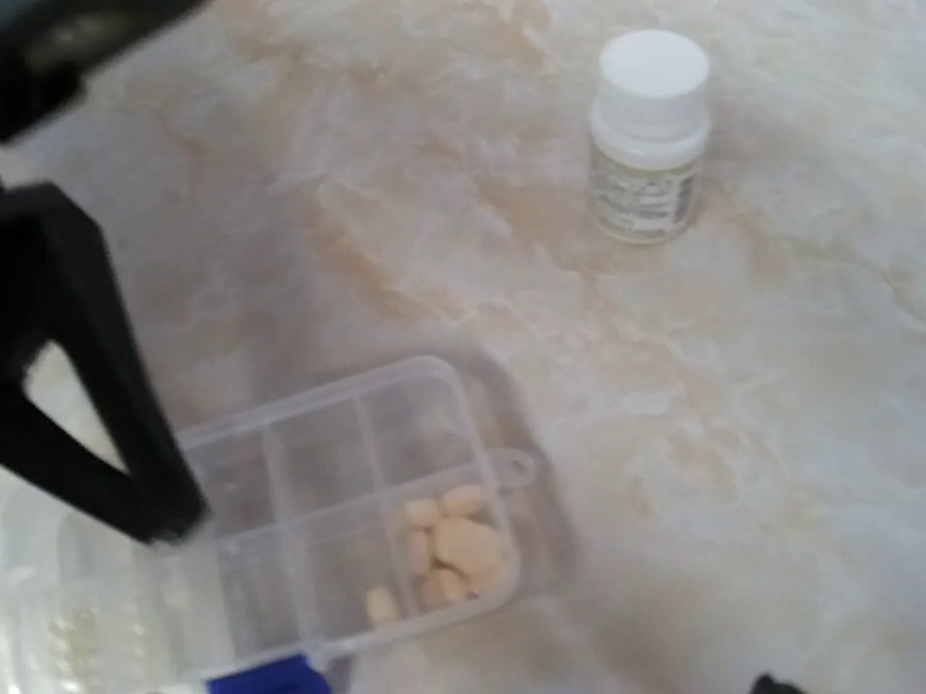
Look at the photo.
Question: Which side edge of the image is the cap @ (654, 71) not nearer to than the pill @ (465, 499), right or left?
Answer: left

Question: With the camera turned upside down around its lens axis, which side of the pill @ (465, 499) would the cap @ (654, 71) be on, right or left?
Answer: left

